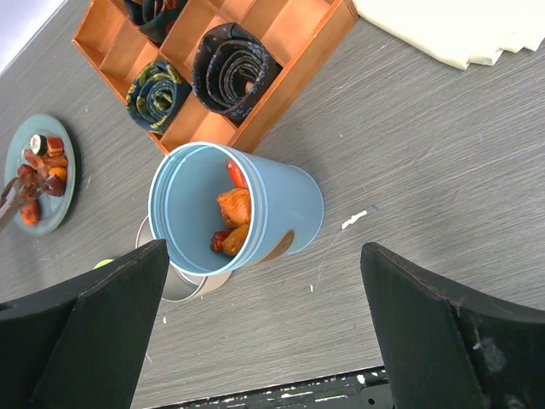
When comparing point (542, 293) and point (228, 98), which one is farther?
point (228, 98)

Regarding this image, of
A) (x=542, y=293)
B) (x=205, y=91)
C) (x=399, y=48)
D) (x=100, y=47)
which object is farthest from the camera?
(x=100, y=47)

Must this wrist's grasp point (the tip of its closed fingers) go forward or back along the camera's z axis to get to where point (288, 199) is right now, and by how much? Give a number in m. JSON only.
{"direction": "forward", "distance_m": 0.138}

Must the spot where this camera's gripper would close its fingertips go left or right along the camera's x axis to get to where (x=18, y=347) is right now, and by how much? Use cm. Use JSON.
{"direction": "left", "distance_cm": 4.5}

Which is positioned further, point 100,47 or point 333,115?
point 100,47

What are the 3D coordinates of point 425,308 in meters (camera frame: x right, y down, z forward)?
(0.041, 0.026, 0.087)

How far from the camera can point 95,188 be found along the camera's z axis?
0.55 m

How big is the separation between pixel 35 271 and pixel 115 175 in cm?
28.7

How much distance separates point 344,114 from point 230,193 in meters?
0.16

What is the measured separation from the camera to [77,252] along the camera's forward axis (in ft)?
1.89

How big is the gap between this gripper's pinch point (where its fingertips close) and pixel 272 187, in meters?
0.12

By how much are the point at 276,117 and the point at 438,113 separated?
0.562 feet

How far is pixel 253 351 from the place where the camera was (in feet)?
1.36

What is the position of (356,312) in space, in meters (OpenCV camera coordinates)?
(0.094, 0.111, 0.356)

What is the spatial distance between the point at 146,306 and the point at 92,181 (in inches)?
19.90

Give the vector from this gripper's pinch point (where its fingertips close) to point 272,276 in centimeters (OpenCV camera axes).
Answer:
(0.7, 6.4, 25.3)

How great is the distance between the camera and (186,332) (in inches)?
18.22

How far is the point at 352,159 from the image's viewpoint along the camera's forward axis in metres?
0.36

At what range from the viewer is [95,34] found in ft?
1.70

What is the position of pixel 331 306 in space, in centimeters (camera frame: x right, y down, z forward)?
(7.0, 10.8, 36.9)

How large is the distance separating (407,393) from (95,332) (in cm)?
9.1

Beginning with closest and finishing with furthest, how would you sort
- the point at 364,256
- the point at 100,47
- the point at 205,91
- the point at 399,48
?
the point at 364,256
the point at 399,48
the point at 205,91
the point at 100,47

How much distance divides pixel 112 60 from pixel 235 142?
26.2 centimetres

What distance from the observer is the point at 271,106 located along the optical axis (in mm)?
367

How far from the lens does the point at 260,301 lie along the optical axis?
1.344ft

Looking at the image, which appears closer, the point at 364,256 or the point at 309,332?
the point at 364,256

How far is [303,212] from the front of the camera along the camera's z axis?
1.046ft
